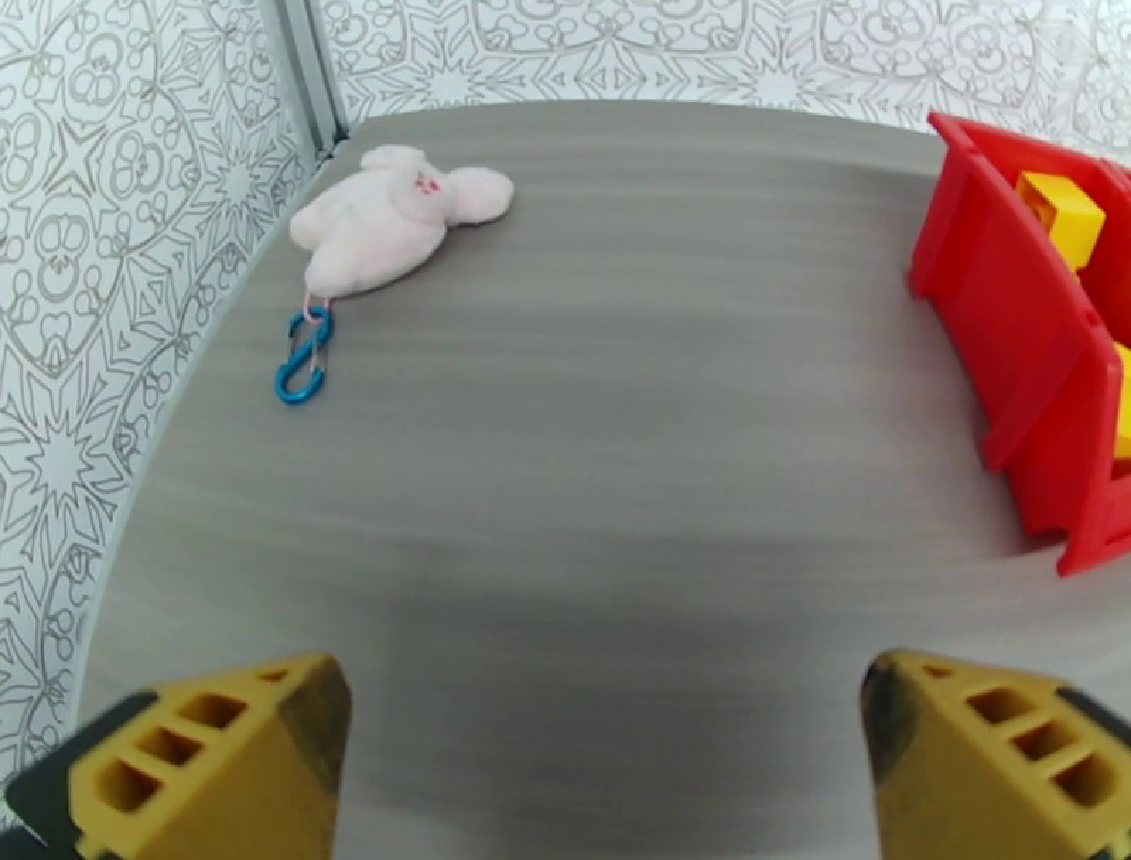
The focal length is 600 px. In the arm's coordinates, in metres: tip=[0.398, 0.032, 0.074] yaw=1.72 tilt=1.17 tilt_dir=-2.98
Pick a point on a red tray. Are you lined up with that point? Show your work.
Red tray: at (1031, 330)
Where the gripper would land if lowered straight down: (606, 746)
Gap right in the picture ≈ 0.146 m
Gap up in the picture ≈ 0.099 m
Picture right, in the arm's axes = (cos(yaw), sin(yaw)) = (cos(1.72), sin(1.72)) = (-0.149, 0.989)
Picture up, in the arm's axes = (-sin(yaw), cos(yaw)) = (-0.989, -0.149)
Move = gap right × picture right + gap up × picture up = 0.146 × (-0.149, 0.989) + 0.099 × (-0.989, -0.149) = (-0.120, 0.130) m
Goal = tip + move = (0.398, 0.032) + (-0.120, 0.130) = (0.278, 0.162) m
Length of the move = √((-0.120)² + 0.130²) = 0.177 m
Lined up (within 0.02 m)? 0.177 ≥ 0.02, so no
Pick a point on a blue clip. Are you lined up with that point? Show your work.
Blue clip: at (320, 338)
Where the gripper would land if lowered straight down: (606, 746)
Gap right in the picture ≈ -0.118 m
Gap up in the picture ≈ 0.151 m
Picture right, in the arm's axes = (cos(yaw), sin(yaw)) = (cos(1.72), sin(1.72)) = (-0.149, 0.989)
Picture up, in the arm's axes = (-sin(yaw), cos(yaw)) = (-0.989, -0.149)
Move = gap right × picture right + gap up × picture up = -0.118 × (-0.149, 0.989) + 0.151 × (-0.989, -0.149) = (-0.132, -0.139) m
Goal = tip + move = (0.398, 0.032) + (-0.132, -0.139) = (0.266, -0.107) m
Length of the move = √((-0.132)² + (-0.139)²) = 0.192 m
Lined up (within 0.02 m)? 0.192 ≥ 0.02, so no
